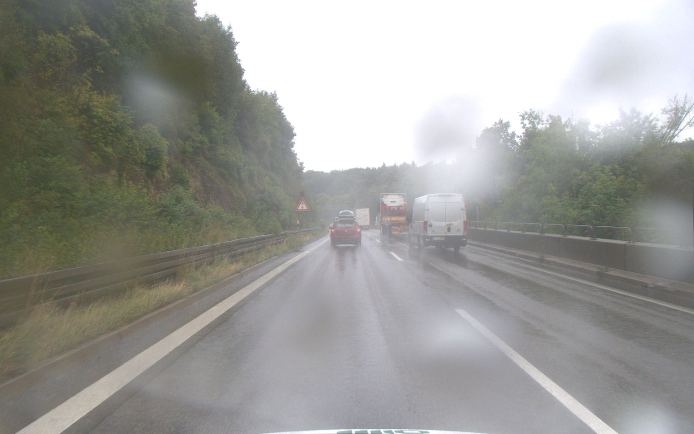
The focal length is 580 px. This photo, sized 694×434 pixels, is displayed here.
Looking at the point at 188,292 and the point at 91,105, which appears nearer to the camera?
the point at 188,292

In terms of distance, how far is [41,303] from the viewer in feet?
21.9

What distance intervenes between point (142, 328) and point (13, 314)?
186cm

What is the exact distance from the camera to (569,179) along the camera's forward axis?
33171mm

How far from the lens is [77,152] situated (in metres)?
19.9

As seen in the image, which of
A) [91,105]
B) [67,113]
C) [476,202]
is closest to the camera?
[67,113]

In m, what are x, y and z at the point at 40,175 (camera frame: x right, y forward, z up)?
(-8.21, 15.37, 0.94)

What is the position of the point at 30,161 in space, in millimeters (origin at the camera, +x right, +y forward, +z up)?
(-8429, 15254, 1295)

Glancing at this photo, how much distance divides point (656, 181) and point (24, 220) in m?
23.7

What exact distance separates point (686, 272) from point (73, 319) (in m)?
12.3

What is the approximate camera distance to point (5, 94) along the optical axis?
15.2m

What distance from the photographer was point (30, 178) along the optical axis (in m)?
13.8

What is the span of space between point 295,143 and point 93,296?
1627 inches

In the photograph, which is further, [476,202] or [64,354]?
[476,202]

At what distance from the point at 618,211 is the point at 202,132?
31799 millimetres

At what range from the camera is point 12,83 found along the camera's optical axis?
1767cm

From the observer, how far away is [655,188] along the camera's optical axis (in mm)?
25377

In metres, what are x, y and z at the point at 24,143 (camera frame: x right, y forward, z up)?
(-9.34, 16.58, 1.89)

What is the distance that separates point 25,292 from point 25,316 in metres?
0.24

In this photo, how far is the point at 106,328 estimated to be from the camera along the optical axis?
701 centimetres

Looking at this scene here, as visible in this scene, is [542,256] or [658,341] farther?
[542,256]

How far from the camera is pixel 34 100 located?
1633cm

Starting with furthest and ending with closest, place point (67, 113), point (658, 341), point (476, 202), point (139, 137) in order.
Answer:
point (476, 202)
point (139, 137)
point (67, 113)
point (658, 341)
